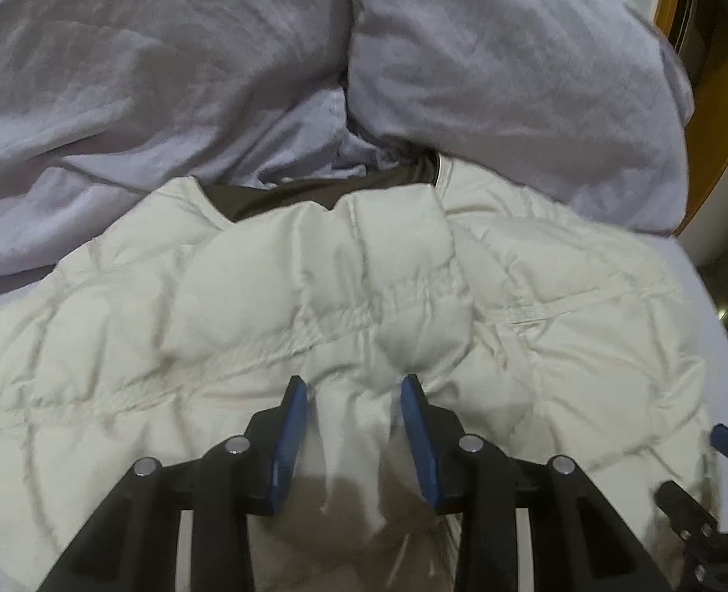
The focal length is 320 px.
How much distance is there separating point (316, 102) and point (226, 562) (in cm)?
28.4

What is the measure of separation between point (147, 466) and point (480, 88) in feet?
0.94

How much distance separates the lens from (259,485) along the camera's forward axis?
2.48 inches

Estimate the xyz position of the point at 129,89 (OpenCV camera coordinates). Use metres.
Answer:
(-0.164, -0.151, 0.140)

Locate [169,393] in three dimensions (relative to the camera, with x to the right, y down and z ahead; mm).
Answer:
(-89, 44, 120)

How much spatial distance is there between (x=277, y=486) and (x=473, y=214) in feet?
0.72

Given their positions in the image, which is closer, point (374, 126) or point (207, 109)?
point (207, 109)

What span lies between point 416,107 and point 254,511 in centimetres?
27.0

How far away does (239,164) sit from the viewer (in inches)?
8.49

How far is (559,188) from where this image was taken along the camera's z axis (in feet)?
0.86

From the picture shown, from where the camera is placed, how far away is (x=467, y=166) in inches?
9.52

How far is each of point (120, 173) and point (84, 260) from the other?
2.87 inches

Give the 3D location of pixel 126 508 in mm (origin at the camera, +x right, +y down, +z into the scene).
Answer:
(-56, 49, 45)

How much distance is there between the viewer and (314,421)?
116 mm

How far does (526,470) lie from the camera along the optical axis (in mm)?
68

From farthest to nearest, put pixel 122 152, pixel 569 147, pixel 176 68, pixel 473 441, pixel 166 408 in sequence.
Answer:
pixel 569 147
pixel 122 152
pixel 176 68
pixel 166 408
pixel 473 441

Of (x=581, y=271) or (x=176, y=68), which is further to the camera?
(x=581, y=271)

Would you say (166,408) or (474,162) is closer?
(166,408)

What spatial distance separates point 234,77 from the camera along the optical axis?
0.17 meters

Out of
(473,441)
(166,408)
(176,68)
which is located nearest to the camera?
(473,441)

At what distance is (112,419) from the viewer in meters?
0.11

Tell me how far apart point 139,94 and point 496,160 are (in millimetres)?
294

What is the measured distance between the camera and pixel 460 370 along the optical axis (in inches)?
5.51
